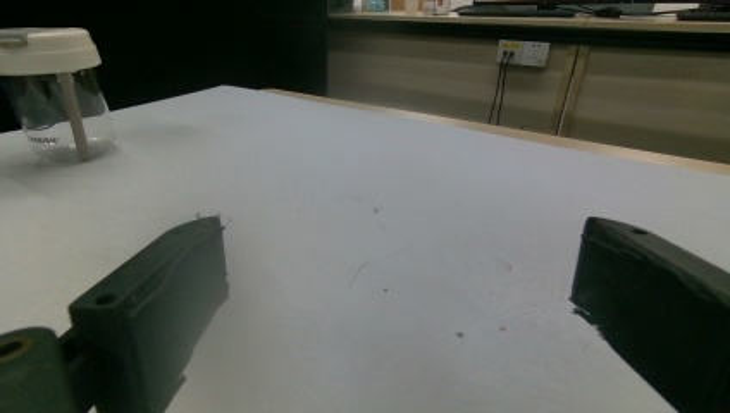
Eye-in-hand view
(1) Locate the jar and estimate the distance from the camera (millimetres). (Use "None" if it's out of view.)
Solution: (57,92), 327 mm
